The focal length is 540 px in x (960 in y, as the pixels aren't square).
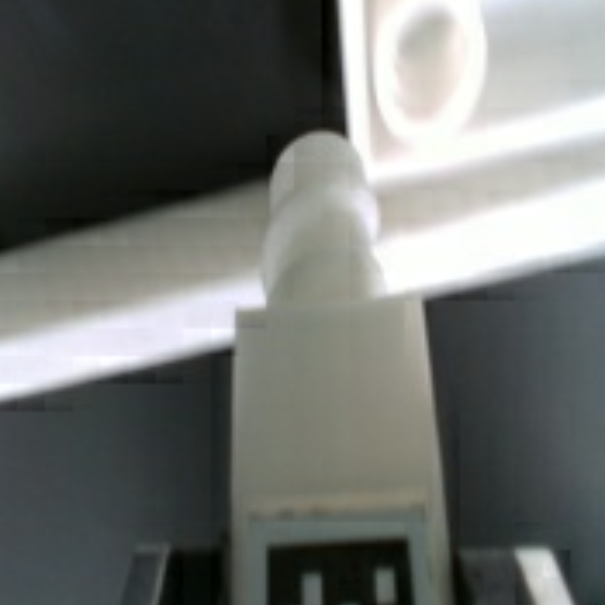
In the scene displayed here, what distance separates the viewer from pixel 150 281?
21.8cm

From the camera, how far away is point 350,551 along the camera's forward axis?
0.07 meters

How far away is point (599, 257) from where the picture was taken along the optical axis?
248 mm

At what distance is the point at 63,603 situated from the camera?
0.39 metres

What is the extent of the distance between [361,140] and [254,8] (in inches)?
1.86

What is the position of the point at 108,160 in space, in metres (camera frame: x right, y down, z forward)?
(-0.077, -0.032, 0.217)

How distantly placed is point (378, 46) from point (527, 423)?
0.19 m

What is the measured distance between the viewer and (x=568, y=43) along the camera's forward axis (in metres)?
0.18

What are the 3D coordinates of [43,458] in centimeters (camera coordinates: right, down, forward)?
(-14.5, 4.9, 30.6)

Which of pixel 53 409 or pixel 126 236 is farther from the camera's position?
pixel 53 409

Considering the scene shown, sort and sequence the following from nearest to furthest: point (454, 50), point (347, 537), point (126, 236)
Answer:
point (347, 537), point (454, 50), point (126, 236)

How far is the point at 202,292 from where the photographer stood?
0.695 ft

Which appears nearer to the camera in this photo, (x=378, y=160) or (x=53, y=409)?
(x=378, y=160)

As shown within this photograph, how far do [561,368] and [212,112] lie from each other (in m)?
0.19

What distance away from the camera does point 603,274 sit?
0.828ft

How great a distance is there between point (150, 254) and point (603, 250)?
198 mm

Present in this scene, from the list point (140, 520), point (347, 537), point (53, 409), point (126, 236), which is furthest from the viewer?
point (140, 520)

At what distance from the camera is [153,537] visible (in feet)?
1.14

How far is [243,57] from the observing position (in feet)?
0.65

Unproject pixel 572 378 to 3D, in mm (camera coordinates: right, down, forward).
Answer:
(140, 22, 285)

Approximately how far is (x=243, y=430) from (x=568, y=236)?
16.1 cm

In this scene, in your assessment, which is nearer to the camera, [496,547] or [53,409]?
[53,409]

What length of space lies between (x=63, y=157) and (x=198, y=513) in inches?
6.40
